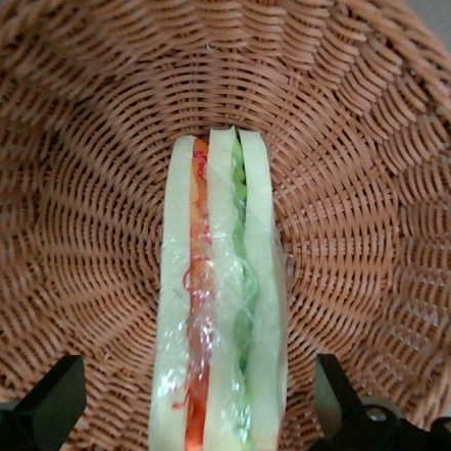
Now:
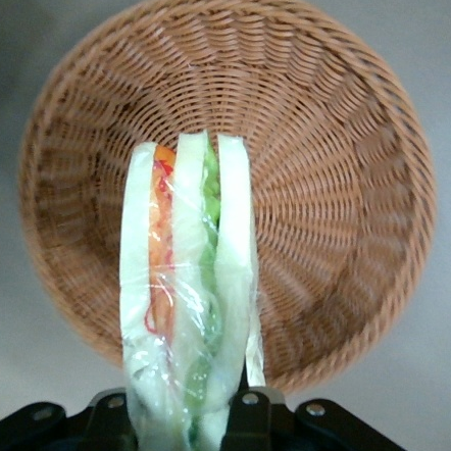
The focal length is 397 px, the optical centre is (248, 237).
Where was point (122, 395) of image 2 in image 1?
on the gripper
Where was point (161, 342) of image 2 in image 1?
moved
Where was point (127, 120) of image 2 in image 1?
[105, 99]
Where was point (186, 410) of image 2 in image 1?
moved
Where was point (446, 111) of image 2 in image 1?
out of view
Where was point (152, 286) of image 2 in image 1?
moved
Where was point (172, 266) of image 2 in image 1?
moved
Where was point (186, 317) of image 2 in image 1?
moved
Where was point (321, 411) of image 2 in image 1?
on the gripper
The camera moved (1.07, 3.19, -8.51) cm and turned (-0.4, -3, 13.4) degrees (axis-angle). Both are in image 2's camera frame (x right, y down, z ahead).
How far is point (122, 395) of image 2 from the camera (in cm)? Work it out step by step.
Same point in image 1: it moves with the camera, so can't triangulate
Depth by eye ≈ 11.3 cm
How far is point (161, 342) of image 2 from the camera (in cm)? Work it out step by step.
Same point in image 1: it moved, so can't triangulate
Depth by eye ≈ 11.5 cm
